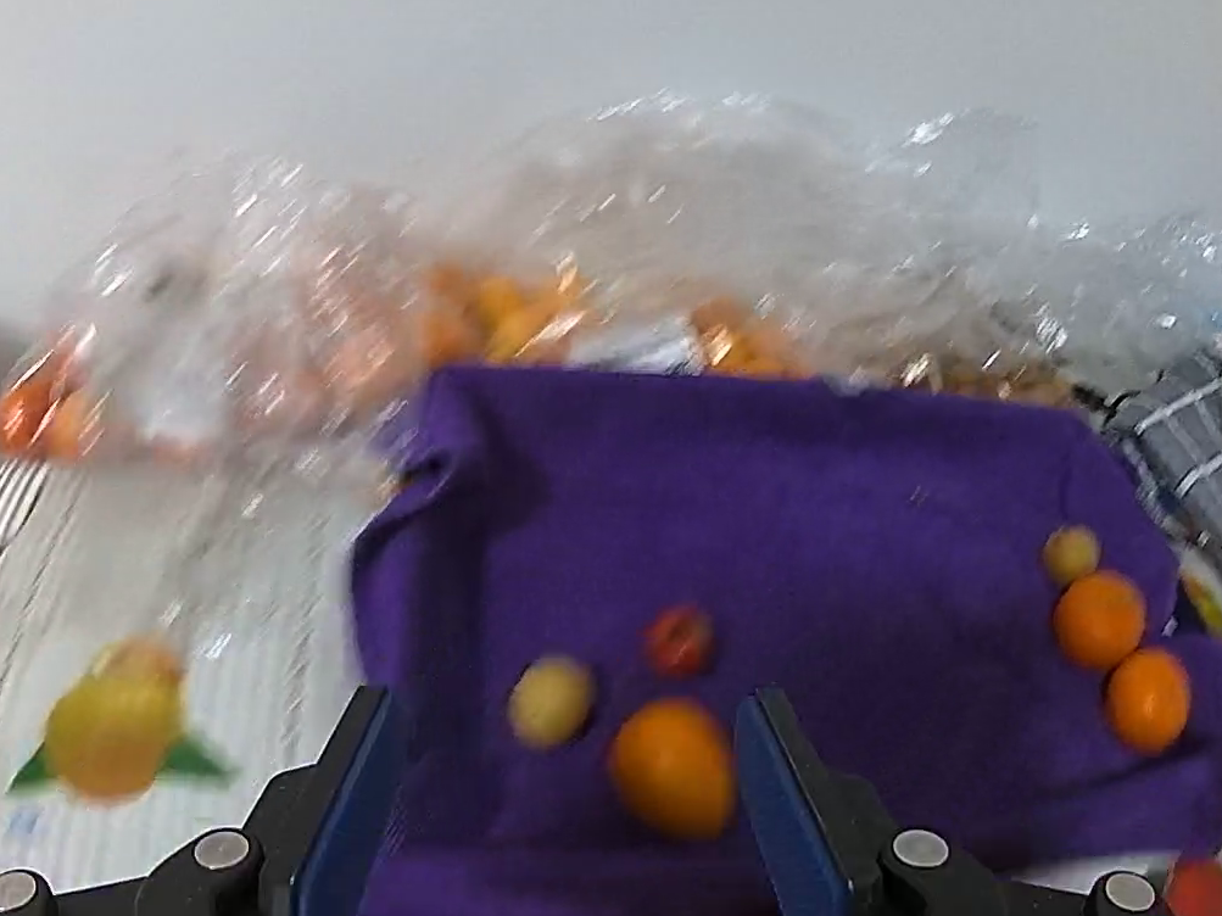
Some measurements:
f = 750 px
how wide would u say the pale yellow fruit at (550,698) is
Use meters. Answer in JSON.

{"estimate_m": 0.026}

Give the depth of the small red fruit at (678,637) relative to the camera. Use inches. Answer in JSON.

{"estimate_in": 9.4}

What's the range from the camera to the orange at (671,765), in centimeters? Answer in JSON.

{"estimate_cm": 19.6}

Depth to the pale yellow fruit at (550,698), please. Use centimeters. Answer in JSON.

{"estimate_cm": 21.6}

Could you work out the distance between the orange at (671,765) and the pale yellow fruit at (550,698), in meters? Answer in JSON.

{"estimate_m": 0.042}

